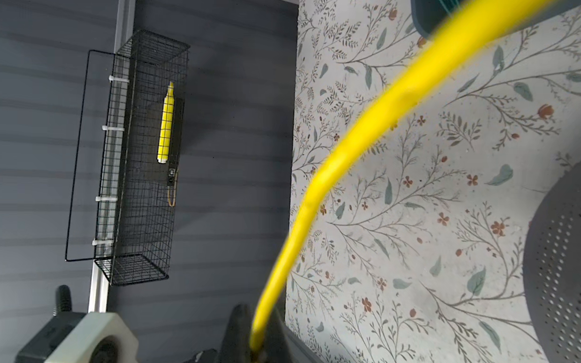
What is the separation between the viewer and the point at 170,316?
65.3 cm

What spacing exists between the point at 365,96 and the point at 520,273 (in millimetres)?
285

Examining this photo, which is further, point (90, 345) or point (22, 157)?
point (22, 157)

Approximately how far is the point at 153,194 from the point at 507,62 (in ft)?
1.90

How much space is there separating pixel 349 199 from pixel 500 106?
0.25m

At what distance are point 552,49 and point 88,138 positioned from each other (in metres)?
0.67

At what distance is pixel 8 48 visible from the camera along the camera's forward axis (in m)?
0.48

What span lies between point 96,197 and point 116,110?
0.15 metres

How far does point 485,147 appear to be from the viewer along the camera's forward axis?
348 mm

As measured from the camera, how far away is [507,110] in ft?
1.08

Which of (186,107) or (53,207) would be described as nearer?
(53,207)

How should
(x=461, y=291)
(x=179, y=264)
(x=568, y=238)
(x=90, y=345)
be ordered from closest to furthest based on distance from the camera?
(x=90, y=345) → (x=568, y=238) → (x=461, y=291) → (x=179, y=264)

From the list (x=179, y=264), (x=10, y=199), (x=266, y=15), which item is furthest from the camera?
(x=266, y=15)

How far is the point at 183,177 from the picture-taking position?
648 mm

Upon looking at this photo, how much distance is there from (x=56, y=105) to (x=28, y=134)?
6.6 cm

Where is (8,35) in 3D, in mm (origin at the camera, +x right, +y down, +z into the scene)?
(-499, -240, 483)

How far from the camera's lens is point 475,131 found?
357 millimetres

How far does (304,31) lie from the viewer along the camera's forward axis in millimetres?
672

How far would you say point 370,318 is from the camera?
0.49m

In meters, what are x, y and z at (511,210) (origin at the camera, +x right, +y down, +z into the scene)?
(0.207, 0.023, 0.330)

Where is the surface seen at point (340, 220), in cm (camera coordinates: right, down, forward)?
(7.9, 5.9, 55.5)

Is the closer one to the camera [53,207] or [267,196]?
[53,207]

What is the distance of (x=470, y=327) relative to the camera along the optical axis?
367mm
